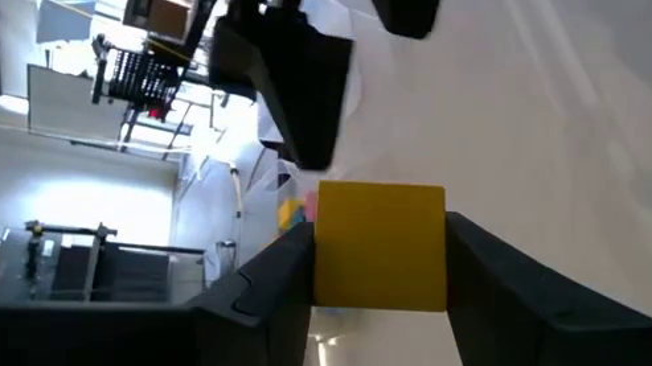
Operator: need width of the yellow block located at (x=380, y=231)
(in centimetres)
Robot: 2.8 centimetres
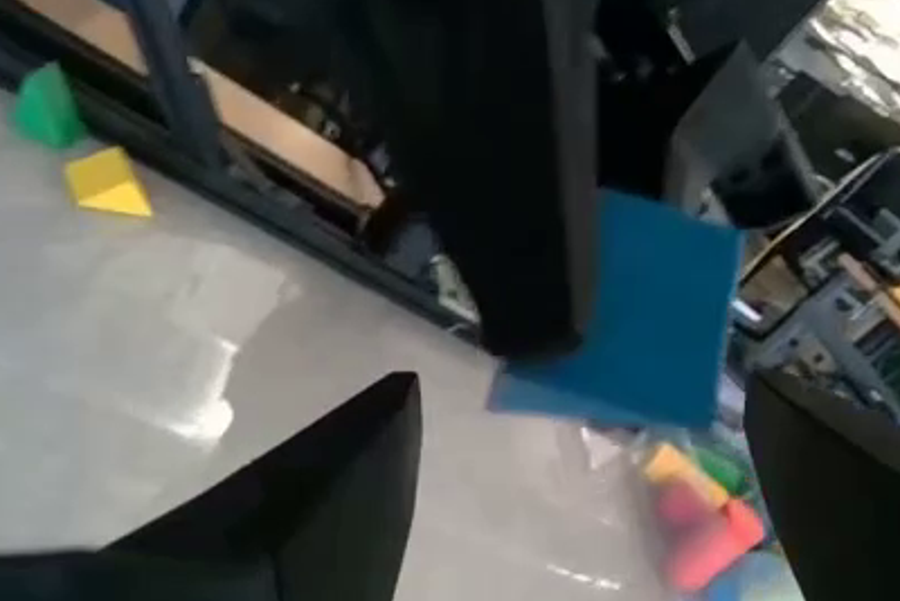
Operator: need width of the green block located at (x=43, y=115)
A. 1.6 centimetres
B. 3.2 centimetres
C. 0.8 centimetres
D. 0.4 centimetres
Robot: B.
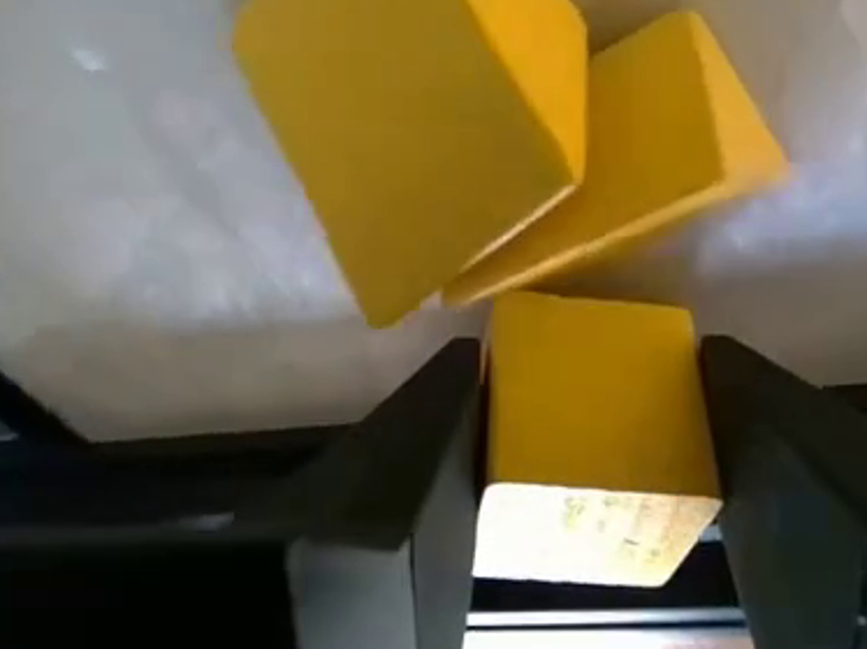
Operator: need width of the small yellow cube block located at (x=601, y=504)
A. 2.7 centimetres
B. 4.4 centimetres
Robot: A.
